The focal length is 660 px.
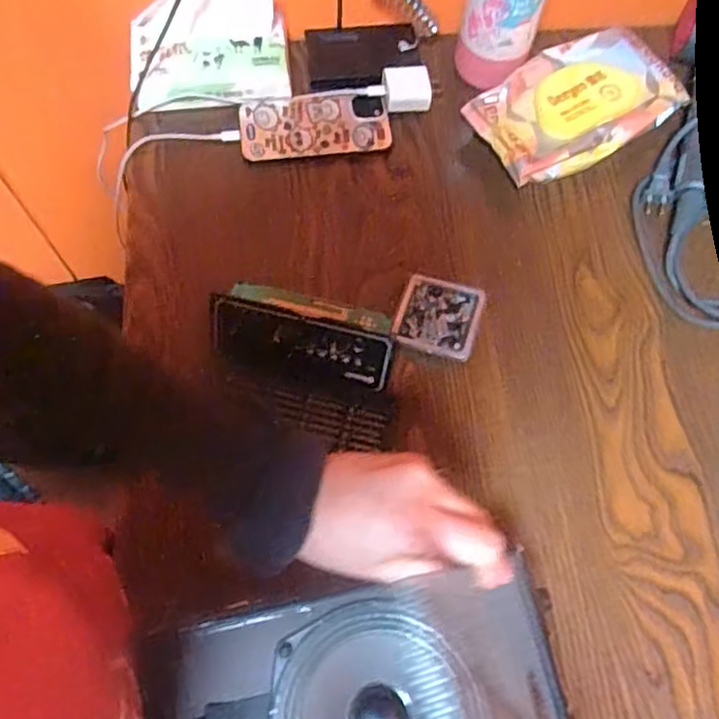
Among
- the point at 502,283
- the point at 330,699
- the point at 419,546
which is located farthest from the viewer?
the point at 502,283

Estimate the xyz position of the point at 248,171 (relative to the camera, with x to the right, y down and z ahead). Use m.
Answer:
(-0.102, -0.174, 0.606)

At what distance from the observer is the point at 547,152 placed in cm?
57.2

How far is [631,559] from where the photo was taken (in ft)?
1.627

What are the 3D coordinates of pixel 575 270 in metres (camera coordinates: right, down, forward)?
(0.189, -0.078, 0.577)

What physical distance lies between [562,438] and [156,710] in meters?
0.345

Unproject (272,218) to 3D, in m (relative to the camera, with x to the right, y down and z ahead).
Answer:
(-0.078, -0.127, 0.592)

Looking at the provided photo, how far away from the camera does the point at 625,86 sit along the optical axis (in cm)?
58.8

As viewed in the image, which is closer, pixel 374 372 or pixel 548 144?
pixel 374 372

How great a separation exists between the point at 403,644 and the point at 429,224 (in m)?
0.353

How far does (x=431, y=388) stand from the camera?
21.22 inches

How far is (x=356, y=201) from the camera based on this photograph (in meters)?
0.594

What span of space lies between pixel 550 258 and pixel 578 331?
0.071 m

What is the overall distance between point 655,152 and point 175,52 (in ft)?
1.469

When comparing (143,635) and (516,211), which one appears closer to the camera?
(143,635)

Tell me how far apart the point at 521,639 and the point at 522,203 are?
1.238 ft

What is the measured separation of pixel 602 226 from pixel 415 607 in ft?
1.246

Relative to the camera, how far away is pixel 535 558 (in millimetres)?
494

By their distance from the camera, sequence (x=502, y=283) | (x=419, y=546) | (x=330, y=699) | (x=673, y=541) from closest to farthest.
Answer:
(x=419, y=546)
(x=330, y=699)
(x=673, y=541)
(x=502, y=283)

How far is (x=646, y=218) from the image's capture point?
58.7 centimetres

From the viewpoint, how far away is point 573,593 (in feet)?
1.596

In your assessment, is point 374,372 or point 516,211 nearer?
point 374,372

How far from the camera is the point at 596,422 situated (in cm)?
53.2
